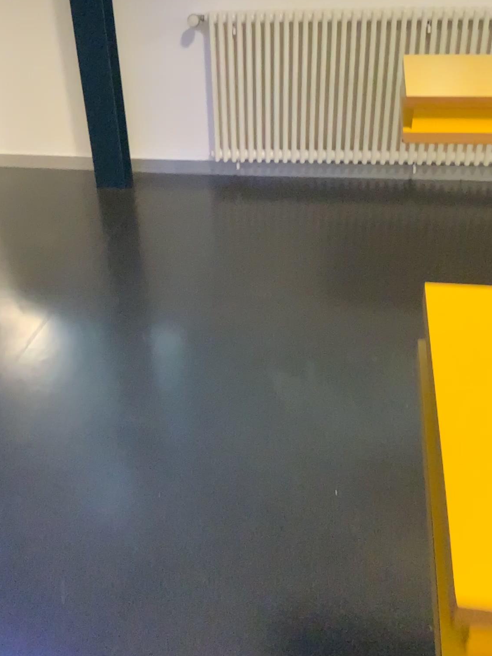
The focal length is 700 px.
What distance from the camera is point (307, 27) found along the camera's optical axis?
3336 millimetres

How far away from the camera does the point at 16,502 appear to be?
1.85 meters

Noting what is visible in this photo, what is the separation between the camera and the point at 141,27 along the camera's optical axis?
3503 mm

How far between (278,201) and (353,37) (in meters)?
0.87

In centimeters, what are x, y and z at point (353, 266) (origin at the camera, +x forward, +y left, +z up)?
(291, -45, 26)

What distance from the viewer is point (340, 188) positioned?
3650 mm

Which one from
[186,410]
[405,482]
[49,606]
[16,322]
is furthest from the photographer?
[16,322]

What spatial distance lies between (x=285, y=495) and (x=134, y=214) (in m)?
2.01

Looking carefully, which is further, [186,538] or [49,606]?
[186,538]

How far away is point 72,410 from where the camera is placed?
85.4 inches

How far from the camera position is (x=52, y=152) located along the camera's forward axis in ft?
13.1

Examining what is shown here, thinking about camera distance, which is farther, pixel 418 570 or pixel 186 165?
pixel 186 165

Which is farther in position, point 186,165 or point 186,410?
point 186,165

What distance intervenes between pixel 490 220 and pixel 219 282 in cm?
133

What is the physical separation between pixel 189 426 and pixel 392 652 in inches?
33.7

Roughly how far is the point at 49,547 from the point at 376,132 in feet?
8.71

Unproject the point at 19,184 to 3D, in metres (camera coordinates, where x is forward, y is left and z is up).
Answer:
(3.82, 1.26, 0.80)

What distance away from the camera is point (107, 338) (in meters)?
2.50

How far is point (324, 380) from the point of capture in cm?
226

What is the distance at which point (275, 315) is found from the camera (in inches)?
102

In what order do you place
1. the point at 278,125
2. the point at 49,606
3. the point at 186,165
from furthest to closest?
the point at 186,165 → the point at 278,125 → the point at 49,606

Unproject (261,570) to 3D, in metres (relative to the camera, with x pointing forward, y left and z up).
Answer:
(1.65, -0.04, -0.56)

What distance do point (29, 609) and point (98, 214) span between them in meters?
2.24
